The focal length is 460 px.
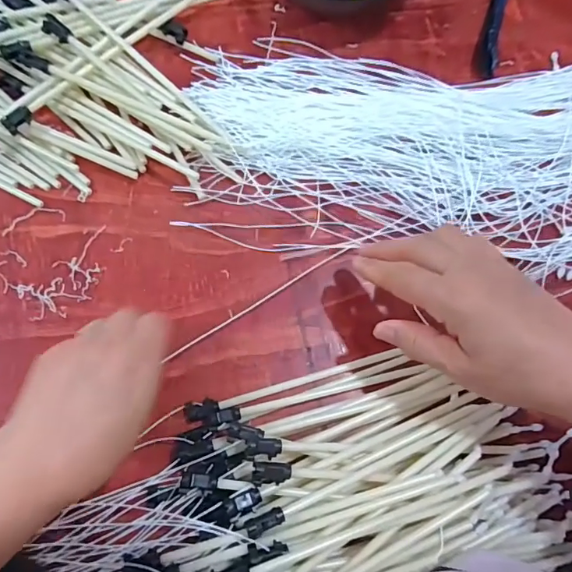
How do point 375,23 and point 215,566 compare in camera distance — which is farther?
point 375,23

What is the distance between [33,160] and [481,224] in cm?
37.4

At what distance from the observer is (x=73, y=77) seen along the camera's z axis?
1.255 ft

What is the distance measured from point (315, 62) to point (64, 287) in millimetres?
294

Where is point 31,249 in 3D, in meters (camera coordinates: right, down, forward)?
(-0.205, -0.028, 0.361)

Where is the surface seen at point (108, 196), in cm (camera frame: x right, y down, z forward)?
(-14.9, -7.3, 38.3)

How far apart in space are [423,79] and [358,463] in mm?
344

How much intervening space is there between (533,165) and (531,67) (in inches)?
4.45

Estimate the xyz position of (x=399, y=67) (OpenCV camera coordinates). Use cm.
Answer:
(10.4, -19.9, 45.1)

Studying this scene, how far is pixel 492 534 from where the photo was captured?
0.285 metres

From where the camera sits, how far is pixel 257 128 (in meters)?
0.397

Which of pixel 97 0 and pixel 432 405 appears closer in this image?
pixel 432 405

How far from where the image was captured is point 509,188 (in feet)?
1.323

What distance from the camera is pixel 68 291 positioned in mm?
352

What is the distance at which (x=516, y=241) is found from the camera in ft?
1.283

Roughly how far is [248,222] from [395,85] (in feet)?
0.621

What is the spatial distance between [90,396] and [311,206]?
23.3 cm

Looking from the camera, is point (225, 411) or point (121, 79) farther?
point (121, 79)

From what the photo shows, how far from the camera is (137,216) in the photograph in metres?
0.379

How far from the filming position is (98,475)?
23.2 cm

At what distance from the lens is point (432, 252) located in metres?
0.297

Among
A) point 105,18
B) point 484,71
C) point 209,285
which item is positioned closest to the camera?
point 209,285

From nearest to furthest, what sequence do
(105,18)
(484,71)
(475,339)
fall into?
(475,339), (105,18), (484,71)
